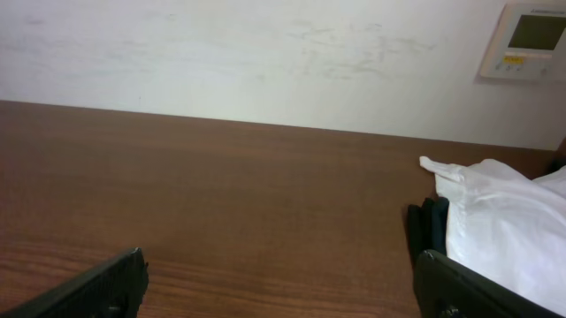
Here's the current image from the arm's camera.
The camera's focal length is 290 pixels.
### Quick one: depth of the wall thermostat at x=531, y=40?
49.9 cm.

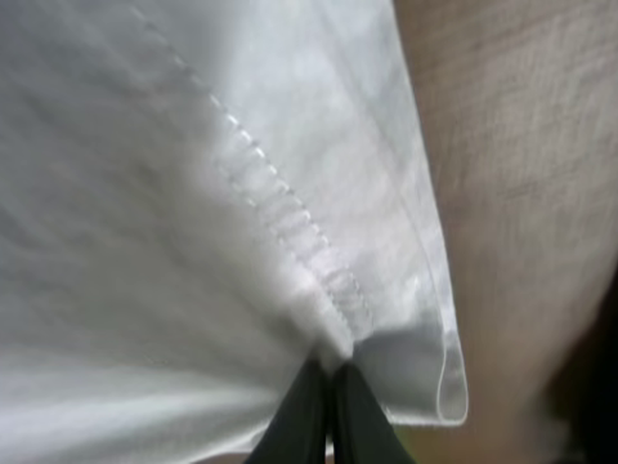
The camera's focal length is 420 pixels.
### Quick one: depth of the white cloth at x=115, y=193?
6.6 cm.

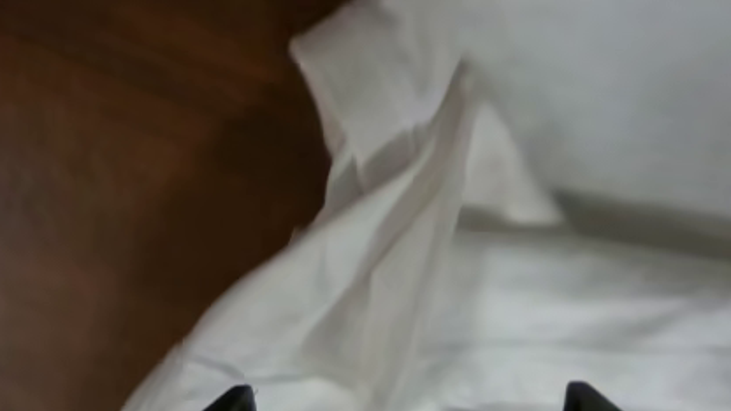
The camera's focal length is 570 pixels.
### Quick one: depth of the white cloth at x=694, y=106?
18.0 cm.

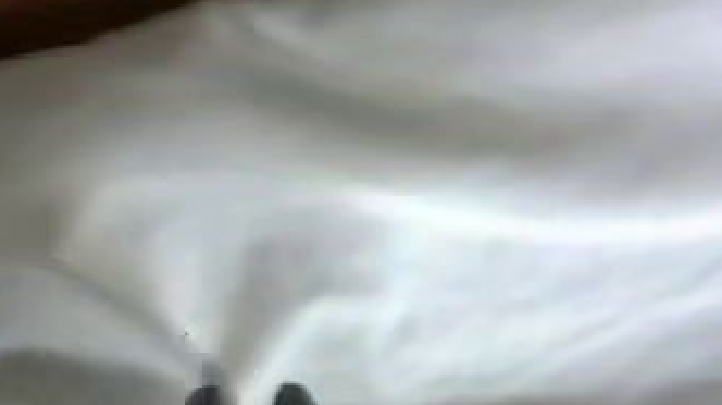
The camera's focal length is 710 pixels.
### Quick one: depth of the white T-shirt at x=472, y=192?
14.7 cm.

